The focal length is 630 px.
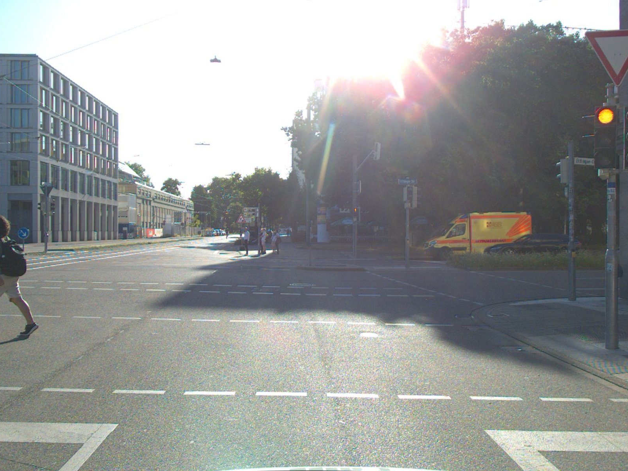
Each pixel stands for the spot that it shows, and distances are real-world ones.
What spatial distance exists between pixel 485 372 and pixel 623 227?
8.82m

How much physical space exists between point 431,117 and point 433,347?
117 feet

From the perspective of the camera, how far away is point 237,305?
13657mm

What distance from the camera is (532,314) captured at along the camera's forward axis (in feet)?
40.2

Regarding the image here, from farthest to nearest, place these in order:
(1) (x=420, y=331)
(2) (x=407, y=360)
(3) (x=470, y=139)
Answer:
1. (3) (x=470, y=139)
2. (1) (x=420, y=331)
3. (2) (x=407, y=360)

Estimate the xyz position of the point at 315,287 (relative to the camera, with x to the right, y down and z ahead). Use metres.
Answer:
(0.05, 1.42, 18.00)

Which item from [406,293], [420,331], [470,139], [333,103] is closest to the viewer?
[420,331]

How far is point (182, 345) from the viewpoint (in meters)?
8.71

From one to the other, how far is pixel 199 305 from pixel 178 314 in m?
1.60

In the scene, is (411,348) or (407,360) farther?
(411,348)

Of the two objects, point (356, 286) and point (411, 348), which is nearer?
point (411, 348)

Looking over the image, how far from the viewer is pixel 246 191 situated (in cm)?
7632

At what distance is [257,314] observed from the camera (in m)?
12.0

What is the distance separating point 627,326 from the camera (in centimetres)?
1030

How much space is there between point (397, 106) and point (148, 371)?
135 feet

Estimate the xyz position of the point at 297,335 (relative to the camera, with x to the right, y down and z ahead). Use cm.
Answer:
(-25, 148, 980)

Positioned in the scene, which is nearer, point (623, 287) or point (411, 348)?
point (411, 348)

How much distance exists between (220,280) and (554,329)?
1133 cm

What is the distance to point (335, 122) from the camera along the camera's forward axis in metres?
55.3

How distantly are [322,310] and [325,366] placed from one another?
5444mm

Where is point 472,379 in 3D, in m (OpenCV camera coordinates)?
(1.77, 1.53, 7.10)

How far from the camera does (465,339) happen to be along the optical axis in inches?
385

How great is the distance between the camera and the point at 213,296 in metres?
15.1
